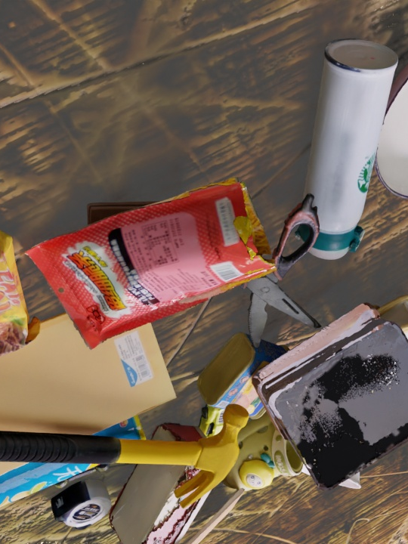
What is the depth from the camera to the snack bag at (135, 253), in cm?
63.7
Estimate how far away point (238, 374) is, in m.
0.837
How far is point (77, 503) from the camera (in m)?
0.884
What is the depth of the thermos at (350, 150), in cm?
69.3
